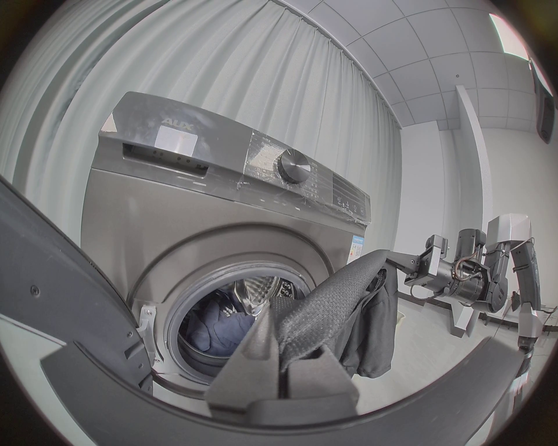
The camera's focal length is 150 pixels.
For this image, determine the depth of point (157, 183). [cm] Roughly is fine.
It's about 16 cm away.

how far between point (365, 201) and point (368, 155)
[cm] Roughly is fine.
I'd say 138 cm.

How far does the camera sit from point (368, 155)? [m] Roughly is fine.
Its depth is about 1.37 m.

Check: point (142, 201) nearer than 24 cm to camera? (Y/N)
Y

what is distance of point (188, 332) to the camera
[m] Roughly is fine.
It's roughly 0.38 m from the lens.

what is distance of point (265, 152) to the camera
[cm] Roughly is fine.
It's roughly 22 cm from the lens.

